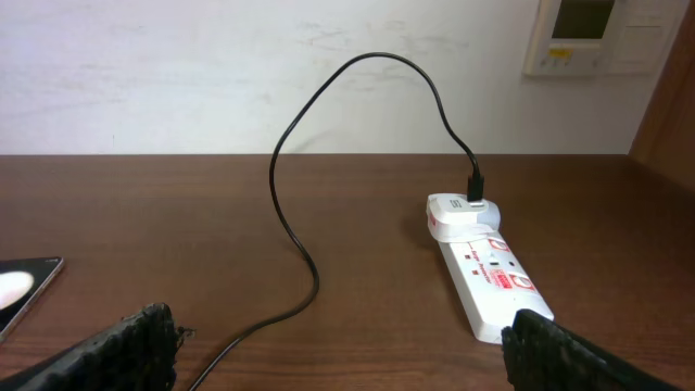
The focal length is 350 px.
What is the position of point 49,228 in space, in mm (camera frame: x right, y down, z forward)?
(-352, 41, 416)

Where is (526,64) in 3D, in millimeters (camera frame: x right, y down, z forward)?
(288, -205, 554)

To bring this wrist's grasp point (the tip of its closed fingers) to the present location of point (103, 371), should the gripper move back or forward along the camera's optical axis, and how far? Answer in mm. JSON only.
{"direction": "back", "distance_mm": 26}

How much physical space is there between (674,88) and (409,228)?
510 millimetres

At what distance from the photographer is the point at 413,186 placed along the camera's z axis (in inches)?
20.49

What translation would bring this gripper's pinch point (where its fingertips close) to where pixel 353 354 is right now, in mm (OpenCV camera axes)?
(7, 91, 180)

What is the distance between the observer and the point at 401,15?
513 millimetres

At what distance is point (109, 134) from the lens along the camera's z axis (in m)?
0.585

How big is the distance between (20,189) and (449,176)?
24.68 inches

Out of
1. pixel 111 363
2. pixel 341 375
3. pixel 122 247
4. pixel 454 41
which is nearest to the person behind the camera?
pixel 111 363

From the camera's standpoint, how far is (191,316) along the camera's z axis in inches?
12.03

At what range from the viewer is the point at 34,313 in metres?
0.306

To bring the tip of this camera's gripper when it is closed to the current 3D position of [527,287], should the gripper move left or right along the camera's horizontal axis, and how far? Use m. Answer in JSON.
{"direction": "right", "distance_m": 0.158}

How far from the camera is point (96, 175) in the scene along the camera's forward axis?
1.768 ft

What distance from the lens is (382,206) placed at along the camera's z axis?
0.467 m

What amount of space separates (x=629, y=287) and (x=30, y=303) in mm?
562

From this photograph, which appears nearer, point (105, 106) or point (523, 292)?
point (523, 292)

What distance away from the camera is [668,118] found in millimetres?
567

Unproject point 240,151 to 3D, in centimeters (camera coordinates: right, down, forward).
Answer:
(-18.0, -7.4, 61.0)

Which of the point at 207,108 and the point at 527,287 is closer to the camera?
the point at 527,287

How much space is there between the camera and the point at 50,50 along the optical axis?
1.704 ft

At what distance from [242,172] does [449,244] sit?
342 mm

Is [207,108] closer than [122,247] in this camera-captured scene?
No

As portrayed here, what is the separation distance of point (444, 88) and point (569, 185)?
0.242 metres

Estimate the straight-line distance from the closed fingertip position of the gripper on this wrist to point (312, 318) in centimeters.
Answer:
22.5

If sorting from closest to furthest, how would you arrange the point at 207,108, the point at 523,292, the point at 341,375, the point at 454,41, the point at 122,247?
the point at 341,375 < the point at 523,292 < the point at 122,247 < the point at 454,41 < the point at 207,108

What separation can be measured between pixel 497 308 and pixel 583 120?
0.484 metres
